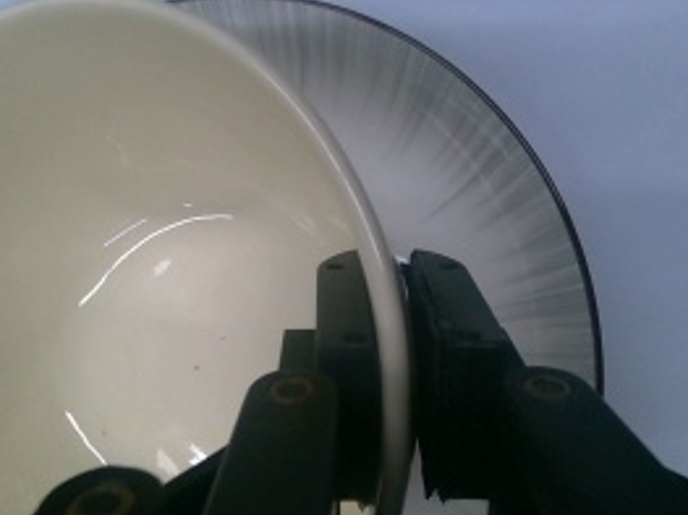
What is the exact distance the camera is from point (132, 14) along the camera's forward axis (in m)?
0.099

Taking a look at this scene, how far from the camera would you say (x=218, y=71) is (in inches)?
4.16

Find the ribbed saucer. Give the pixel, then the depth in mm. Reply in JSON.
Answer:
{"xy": [493, 184], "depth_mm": 131}

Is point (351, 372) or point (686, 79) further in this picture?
point (686, 79)

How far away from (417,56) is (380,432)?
3.46 inches

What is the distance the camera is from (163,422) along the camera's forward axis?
171 millimetres

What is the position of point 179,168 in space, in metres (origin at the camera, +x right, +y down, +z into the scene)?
(-0.046, -0.025, 0.157)

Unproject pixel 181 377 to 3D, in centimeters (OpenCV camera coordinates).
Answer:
(-4.9, 3.7, 17.2)

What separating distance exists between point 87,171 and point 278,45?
2.51 inches

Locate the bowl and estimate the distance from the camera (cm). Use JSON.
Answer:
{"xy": [87, 301], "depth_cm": 17.7}

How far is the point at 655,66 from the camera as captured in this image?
147 millimetres

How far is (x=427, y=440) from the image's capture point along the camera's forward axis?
0.079 meters

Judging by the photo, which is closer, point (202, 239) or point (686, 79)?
point (686, 79)

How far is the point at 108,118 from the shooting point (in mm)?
138

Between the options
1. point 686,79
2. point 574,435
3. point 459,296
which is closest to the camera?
point 574,435

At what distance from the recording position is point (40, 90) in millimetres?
126

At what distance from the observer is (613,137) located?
148 millimetres

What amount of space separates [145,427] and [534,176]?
0.435ft

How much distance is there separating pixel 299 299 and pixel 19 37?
91 mm
